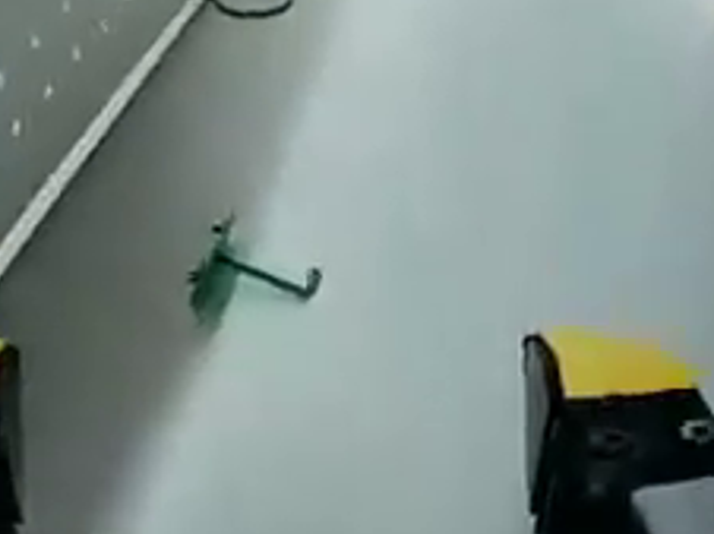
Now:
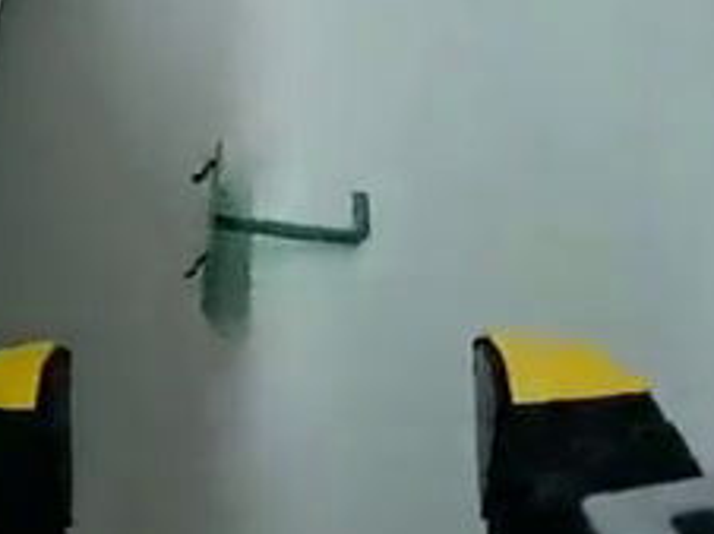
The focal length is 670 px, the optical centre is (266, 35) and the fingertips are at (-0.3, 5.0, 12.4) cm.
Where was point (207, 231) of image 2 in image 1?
[208, 263]
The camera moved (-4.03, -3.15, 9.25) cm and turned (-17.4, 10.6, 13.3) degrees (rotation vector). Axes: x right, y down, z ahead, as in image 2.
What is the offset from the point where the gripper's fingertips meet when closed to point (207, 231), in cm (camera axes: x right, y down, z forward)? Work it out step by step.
Same point in image 1: (208, 263)
Lens distortion: small
Without the rotation = (208, 263) rotated by (17.4, -10.6, -13.3) degrees = (117, 77)
Disparity in y = 77 - 231 = -154 px
Pixels from centre = 77 - 35 = 42 px
Depth = (focal length × move down - pixels from centre × move ahead) / disparity = (670 × (-3.15) - 42 × 9.25) / (-154) = (-2110.5 - 388.5) / (-154) = -2499 / (-154) = 16.2 cm
Right of the camera ≈ -1.5 cm
Down from the camera ≈ 4.9 cm
From the fingertips = (right, down, depth) - fingertips = (-1.5, 4.9, 16.2) - (-0.3, 5.0, 12.4) = (-1.2, -0.1, 3.8) cm
Between the fingers? no
